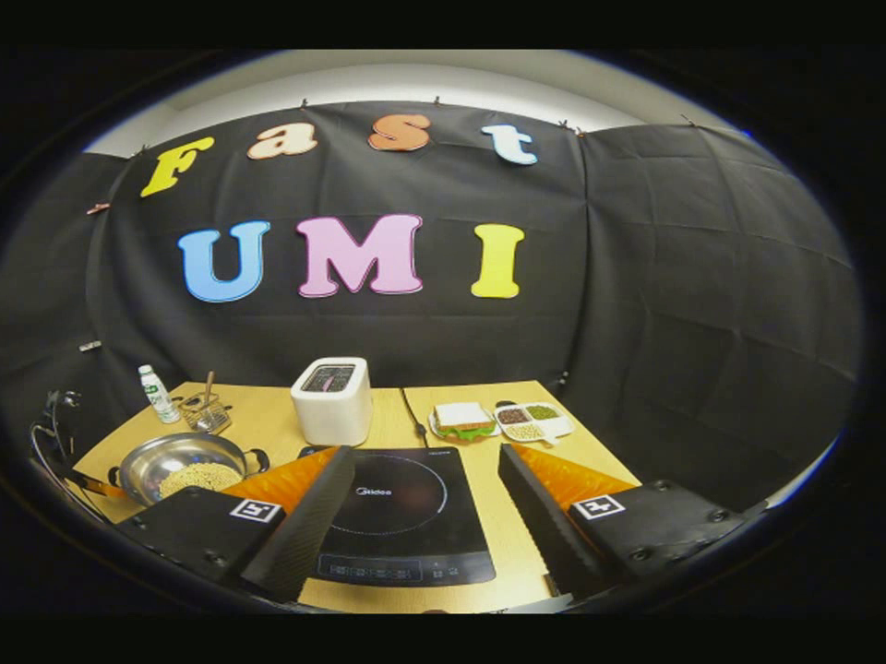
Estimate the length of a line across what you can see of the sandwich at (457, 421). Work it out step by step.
Physical span ~ 11.3 cm
Endpoints: (435, 423), (493, 420)
Span in the image = sqrt((493 - 435)**2 + (423 - 420)**2) = 58 px
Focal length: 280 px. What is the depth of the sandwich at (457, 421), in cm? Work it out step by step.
Distance = focal length * physical span / span in the image = 280 * 11.3 / 58 = 54.6 cm
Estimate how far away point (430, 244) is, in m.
0.717
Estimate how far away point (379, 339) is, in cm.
80.8
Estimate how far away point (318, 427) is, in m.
0.454
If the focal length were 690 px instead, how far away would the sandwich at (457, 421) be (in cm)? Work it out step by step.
Distance = focal length * physical span / span in the image = 690 * 11.3 / 58 = 134.4 cm
